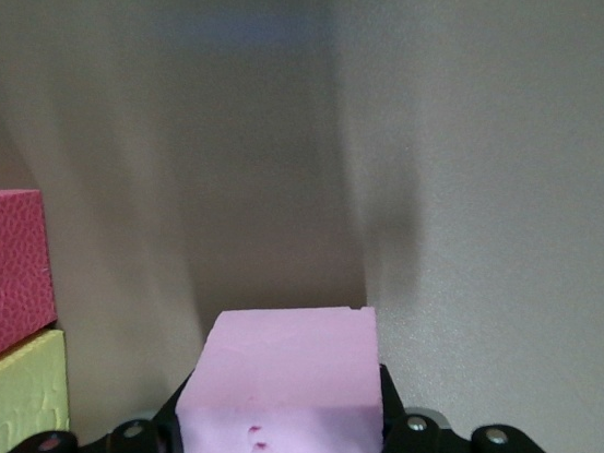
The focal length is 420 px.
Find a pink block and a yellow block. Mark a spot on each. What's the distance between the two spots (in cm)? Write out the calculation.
Pink block: at (8, 274), depth ≈ 16.6 cm
Yellow block: at (18, 391), depth ≈ 16.7 cm
Gap in the image plane ≈ 4.7 cm
Depth gap = 16.7 - 16.6 = 0.1 cm
Total distance = √(gap in the image plane² + depth gap²) = √(4.7² + 0.1²) = 4.7 cm
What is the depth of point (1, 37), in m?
0.174
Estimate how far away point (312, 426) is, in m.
0.114
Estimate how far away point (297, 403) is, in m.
0.115
